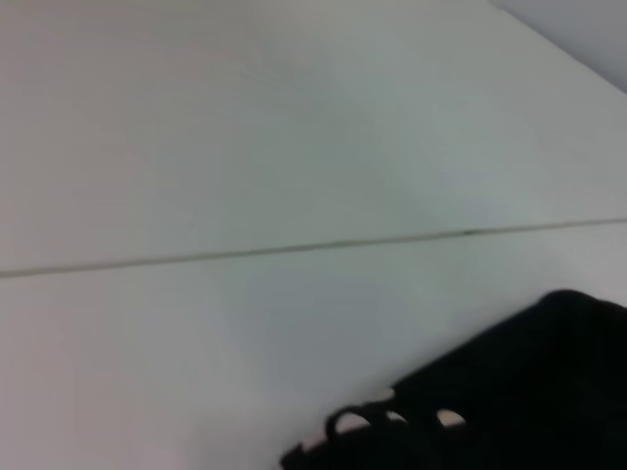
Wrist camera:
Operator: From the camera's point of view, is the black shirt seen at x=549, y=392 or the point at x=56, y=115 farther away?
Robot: the point at x=56, y=115
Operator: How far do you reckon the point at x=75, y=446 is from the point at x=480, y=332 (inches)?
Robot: about 8.2 inches
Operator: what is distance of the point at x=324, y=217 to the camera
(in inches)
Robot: about 14.0 inches
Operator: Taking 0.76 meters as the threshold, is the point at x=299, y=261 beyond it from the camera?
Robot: no
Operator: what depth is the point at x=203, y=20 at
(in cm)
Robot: about 52.1 centimeters
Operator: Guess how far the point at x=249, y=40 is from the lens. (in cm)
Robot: about 52.0 centimeters
